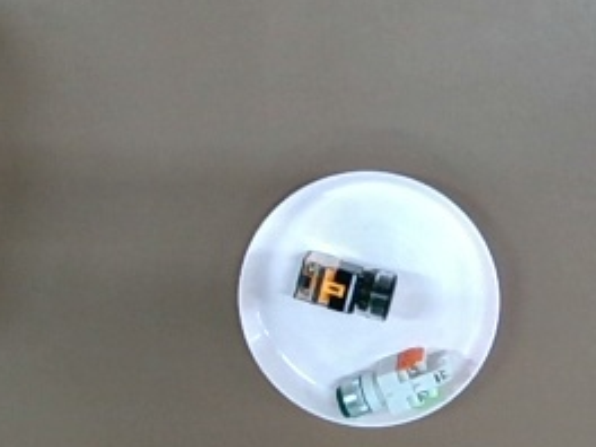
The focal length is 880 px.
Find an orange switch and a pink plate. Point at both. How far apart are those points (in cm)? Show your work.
Orange switch: at (346, 287), depth ≈ 60.5 cm
Pink plate: at (448, 247), depth ≈ 62.5 cm
Offset in the image plane ≈ 7.5 cm
Depth offset = 62.5 - 60.5 = 2.0 cm
Total distance = √(offset in the image plane² + depth offset²) = √(7.5² + 2.0²) = 7.8 cm
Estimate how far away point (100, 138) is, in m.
0.628
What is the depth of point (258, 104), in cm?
62.3
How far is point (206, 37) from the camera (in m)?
0.618
